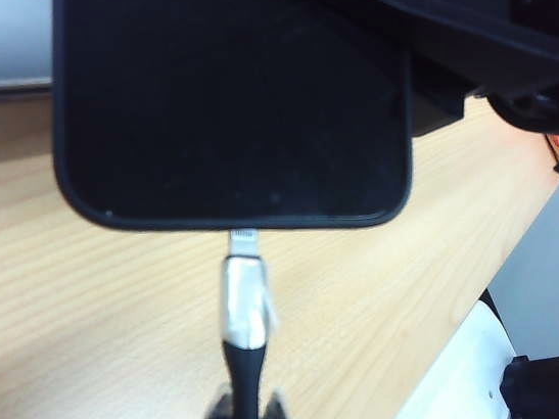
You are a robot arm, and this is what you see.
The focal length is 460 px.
Checking point (x=70, y=233) against point (x=470, y=334), the one with less depth is point (x=70, y=233).
Of the charging port located at (x=242, y=226) and point (x=125, y=320), the one farther from the camera is point (x=125, y=320).
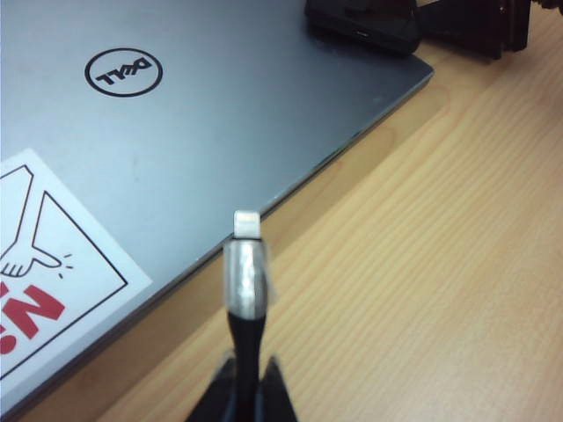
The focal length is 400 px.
Checking point (x=469, y=90) against point (x=19, y=359), the one with less depth is point (x=19, y=359).
Of point (x=212, y=41) and point (x=514, y=20), the one farther from the camera is point (x=514, y=20).
